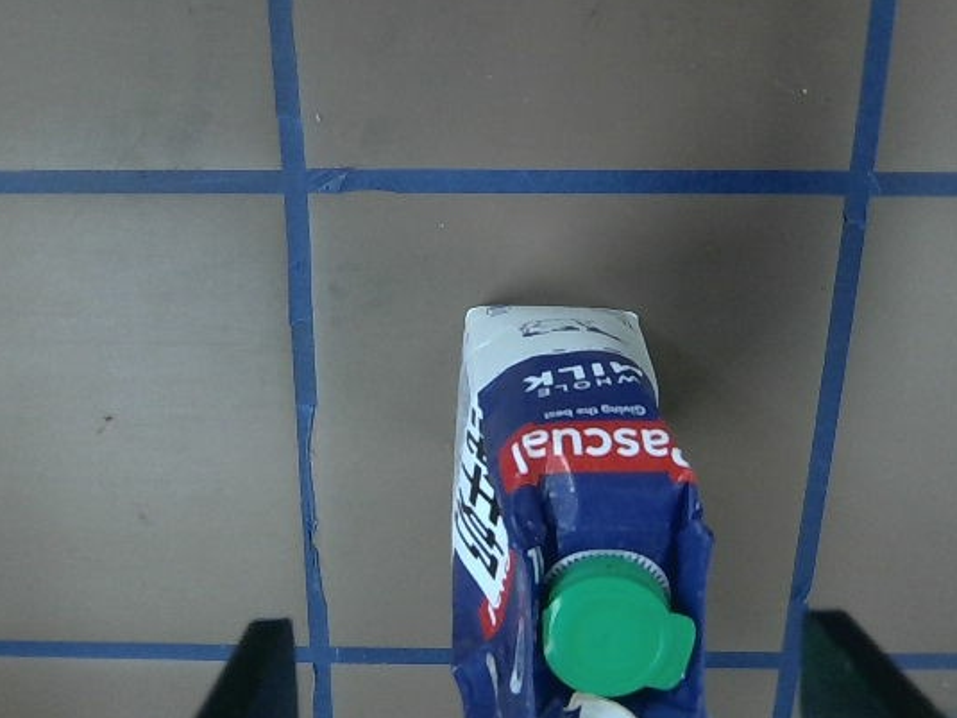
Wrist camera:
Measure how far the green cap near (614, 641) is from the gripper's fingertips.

4 cm

